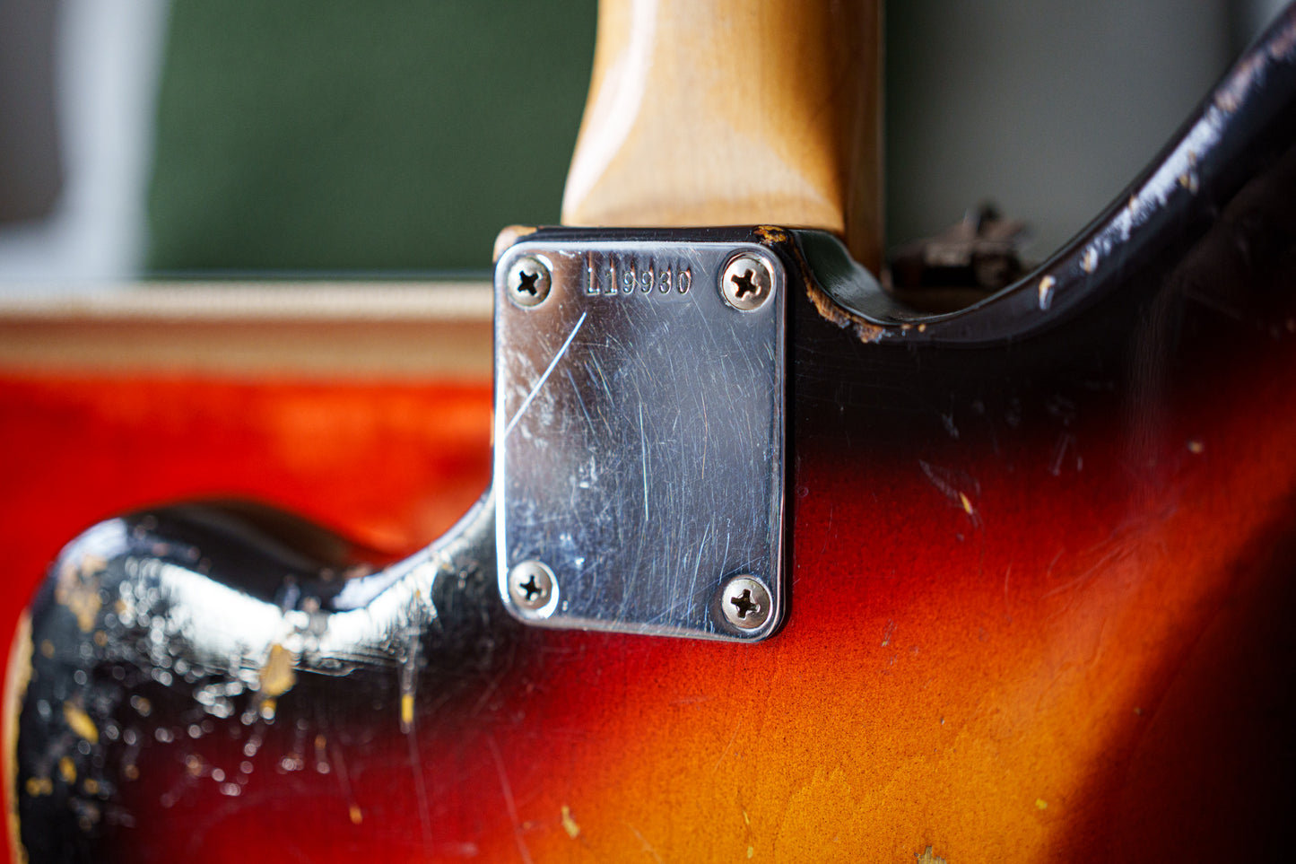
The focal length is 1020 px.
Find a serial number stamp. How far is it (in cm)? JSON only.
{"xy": [634, 275], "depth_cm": 16.7}
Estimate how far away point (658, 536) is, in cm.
16.7
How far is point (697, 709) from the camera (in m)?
0.17
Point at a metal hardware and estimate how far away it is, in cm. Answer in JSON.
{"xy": [641, 431], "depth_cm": 16.7}
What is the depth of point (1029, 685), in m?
0.15
